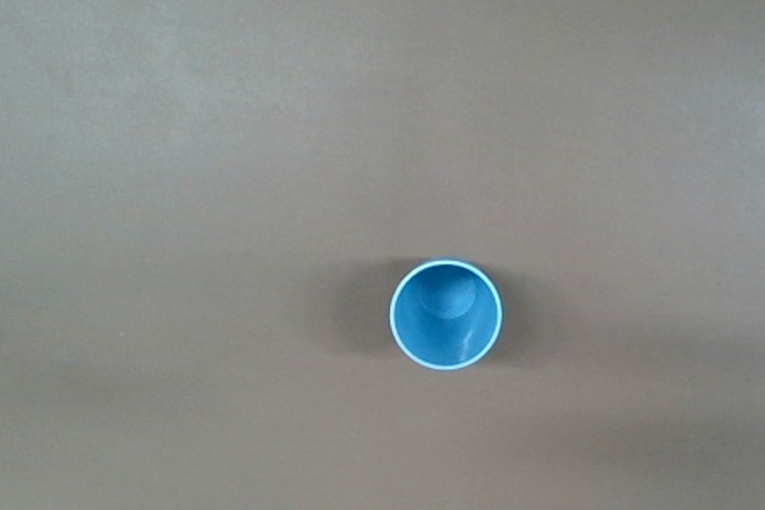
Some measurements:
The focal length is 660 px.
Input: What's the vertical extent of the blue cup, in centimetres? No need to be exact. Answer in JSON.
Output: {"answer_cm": 8}
